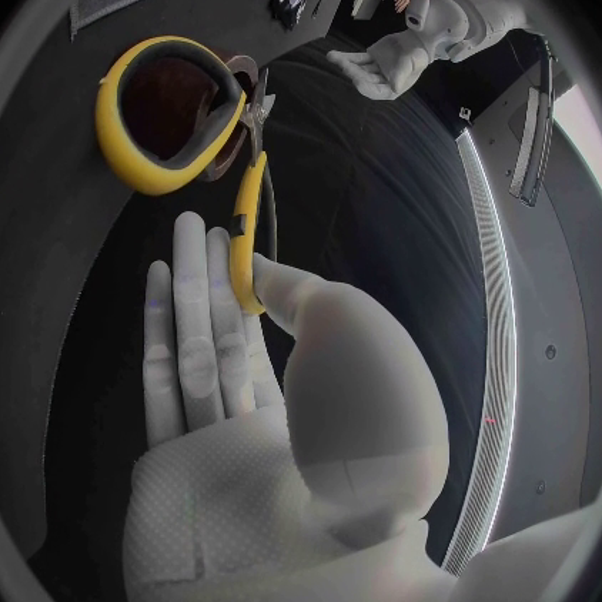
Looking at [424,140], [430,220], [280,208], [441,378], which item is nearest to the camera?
[280,208]

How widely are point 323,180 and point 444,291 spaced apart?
84.9cm

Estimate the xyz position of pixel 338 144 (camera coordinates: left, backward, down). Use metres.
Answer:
(-0.190, -0.829, -0.618)

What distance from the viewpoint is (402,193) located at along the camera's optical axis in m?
0.95

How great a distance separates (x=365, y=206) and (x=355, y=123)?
50.2 cm

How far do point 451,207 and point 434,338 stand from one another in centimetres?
105.0

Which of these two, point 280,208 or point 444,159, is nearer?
point 280,208

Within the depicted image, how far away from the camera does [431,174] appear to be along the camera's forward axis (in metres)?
1.21

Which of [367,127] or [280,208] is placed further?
[367,127]

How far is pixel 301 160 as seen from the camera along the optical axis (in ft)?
2.40

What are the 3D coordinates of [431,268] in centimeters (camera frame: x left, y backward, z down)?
(-72.9, -93.2, -15.2)

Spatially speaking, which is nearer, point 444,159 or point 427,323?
point 427,323

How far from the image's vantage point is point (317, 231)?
693mm

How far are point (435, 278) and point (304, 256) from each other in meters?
0.80

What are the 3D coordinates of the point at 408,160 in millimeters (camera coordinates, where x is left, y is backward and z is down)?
(-743, -1085, -781)

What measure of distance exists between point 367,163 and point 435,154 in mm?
1177

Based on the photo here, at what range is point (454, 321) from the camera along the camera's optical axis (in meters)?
0.95

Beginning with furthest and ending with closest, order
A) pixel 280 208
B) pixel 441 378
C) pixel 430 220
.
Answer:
pixel 430 220, pixel 441 378, pixel 280 208

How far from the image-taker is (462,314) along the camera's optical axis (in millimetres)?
1010

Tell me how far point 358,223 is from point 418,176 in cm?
79.0

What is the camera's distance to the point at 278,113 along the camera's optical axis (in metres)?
0.74

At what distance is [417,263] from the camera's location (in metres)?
0.88

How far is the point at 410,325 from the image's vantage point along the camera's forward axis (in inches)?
30.51
